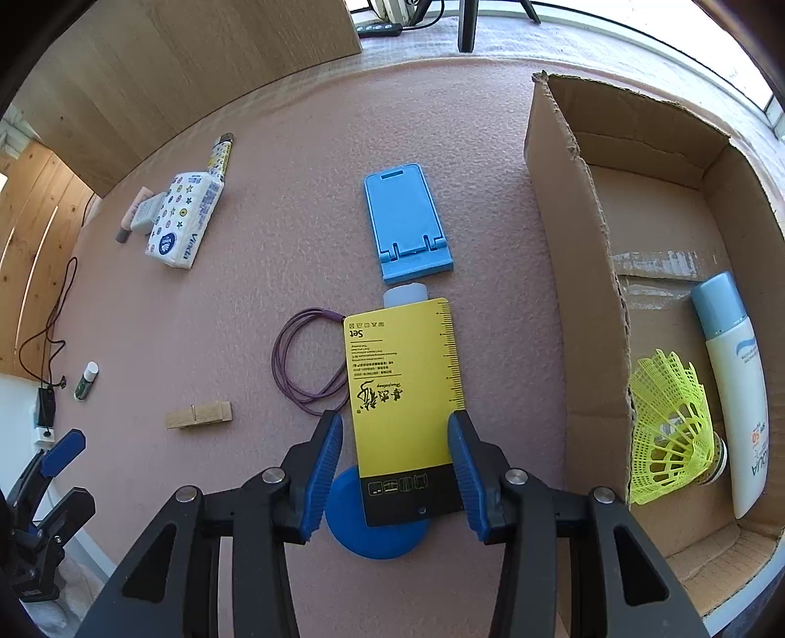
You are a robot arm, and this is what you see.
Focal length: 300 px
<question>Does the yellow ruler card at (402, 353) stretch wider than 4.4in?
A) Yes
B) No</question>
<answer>B)</answer>
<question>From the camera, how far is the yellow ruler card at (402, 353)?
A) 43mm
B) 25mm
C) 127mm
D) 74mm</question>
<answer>C)</answer>
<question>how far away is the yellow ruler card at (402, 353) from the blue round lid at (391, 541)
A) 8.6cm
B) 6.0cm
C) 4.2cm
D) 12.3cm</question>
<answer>A)</answer>
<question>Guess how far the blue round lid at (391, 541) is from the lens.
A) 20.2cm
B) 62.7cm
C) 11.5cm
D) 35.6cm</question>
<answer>C)</answer>
